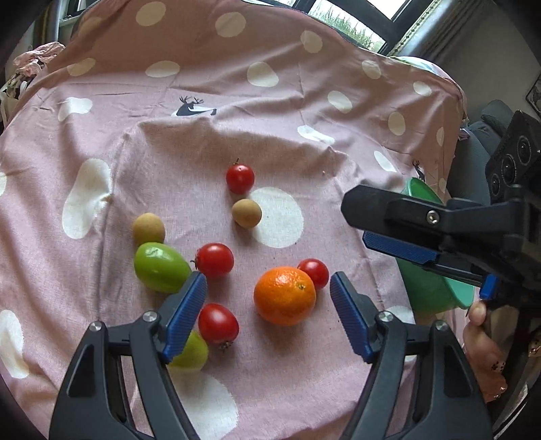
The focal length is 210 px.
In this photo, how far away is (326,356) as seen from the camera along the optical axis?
0.493 ft

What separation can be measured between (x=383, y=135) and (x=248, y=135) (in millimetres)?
425

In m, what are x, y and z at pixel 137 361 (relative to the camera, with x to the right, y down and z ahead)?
(-0.044, 0.046, 0.046)

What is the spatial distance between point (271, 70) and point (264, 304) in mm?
414

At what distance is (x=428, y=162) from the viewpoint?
19.09 inches

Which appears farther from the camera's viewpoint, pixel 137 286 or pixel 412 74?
pixel 412 74

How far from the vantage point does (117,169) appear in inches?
5.22

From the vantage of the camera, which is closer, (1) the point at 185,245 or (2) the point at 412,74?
(1) the point at 185,245

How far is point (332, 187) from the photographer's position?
0.25 meters

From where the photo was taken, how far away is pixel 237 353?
0.432ft

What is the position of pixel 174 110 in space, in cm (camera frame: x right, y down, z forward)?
(-13.2, -15.3, 23.3)

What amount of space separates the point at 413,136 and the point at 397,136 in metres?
0.06

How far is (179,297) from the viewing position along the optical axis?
0.09 m

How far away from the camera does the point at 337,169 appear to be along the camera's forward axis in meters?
0.26

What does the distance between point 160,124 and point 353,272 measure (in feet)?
0.83

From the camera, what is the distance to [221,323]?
12.2 cm

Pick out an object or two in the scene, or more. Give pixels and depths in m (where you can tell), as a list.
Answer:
- cloth (236, 112): 0.239 m
- grey sofa (483, 142)
- orange (285, 295): 0.130 m

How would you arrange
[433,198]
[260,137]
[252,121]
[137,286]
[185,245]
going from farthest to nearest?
[433,198], [252,121], [260,137], [185,245], [137,286]
